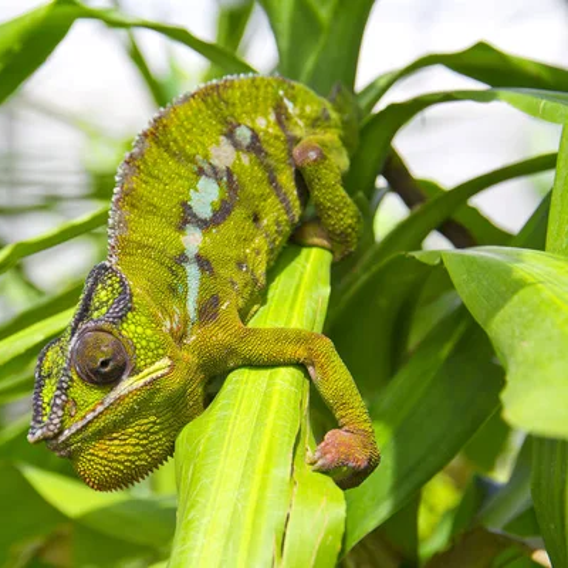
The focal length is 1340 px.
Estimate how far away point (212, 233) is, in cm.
36.1
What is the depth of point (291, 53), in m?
0.398
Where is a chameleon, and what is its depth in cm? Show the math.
Pixel: (202, 280)
Edges: (105, 487), (293, 81)
Size in pixels = sqrt((293 - 105)^2 + (487 - 81)^2) = 447 px
Physical size: about 11.5 cm
Depth = focal length * physical size / size in pixels = 1340 * 11.5 / 447 = 34.5 cm
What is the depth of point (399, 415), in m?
0.322
